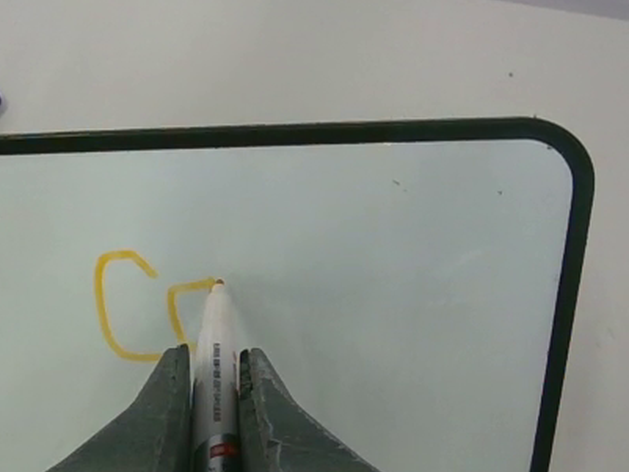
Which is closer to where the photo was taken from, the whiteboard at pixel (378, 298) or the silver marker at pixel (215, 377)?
silver marker
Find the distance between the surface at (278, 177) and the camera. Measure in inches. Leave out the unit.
7.6
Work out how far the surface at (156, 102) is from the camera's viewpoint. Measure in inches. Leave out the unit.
18.5
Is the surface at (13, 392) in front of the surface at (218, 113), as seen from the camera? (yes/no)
Yes.
